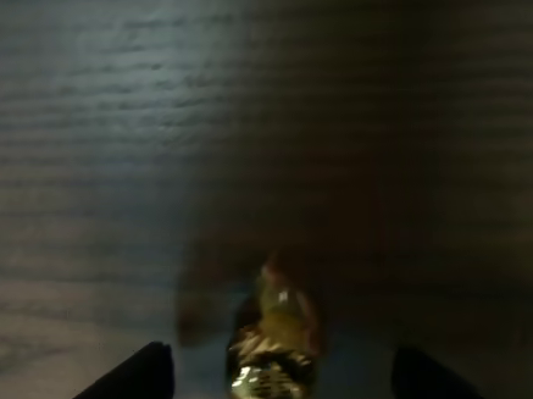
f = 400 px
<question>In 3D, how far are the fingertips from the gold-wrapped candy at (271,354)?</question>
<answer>0.7 cm.</answer>
